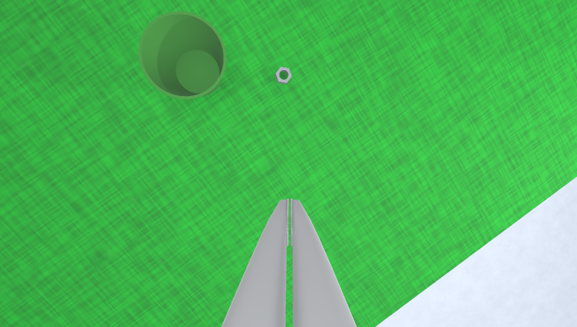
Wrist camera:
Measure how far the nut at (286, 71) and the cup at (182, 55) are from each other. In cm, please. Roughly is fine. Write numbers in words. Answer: Fourteen centimetres
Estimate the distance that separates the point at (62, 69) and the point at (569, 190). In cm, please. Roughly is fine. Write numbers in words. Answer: One hundred eighty-four centimetres
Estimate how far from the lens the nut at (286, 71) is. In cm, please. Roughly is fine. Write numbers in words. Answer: Thirty-seven centimetres
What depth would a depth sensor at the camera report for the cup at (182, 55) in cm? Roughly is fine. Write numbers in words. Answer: Thirty-six centimetres
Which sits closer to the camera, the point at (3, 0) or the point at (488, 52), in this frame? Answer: The point at (3, 0)
